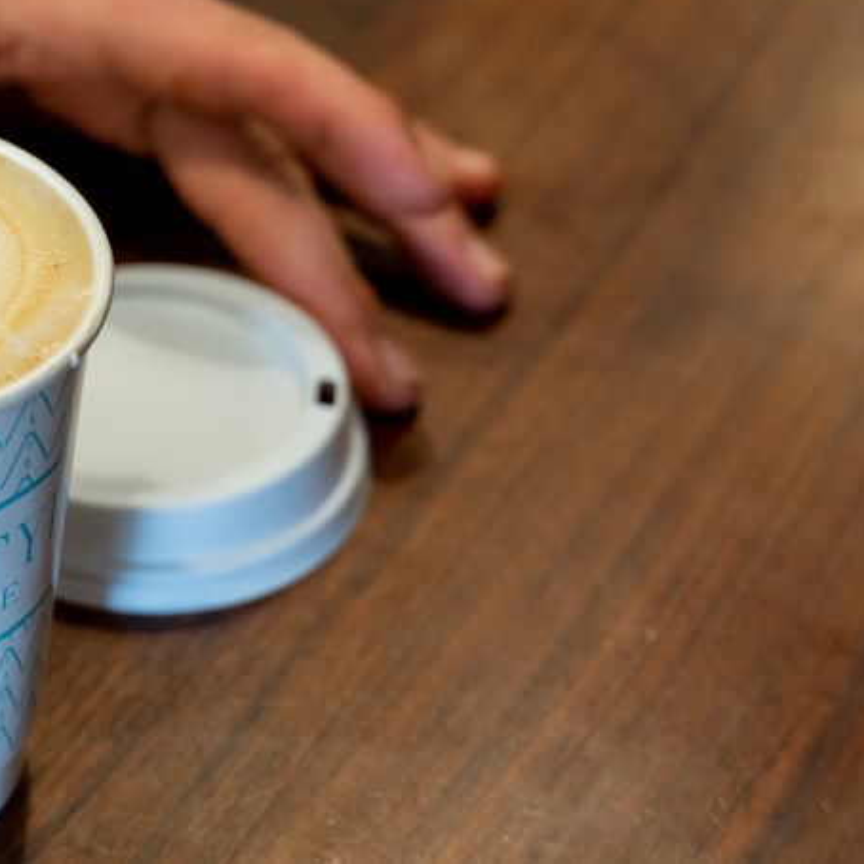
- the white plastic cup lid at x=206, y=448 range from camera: 570 mm
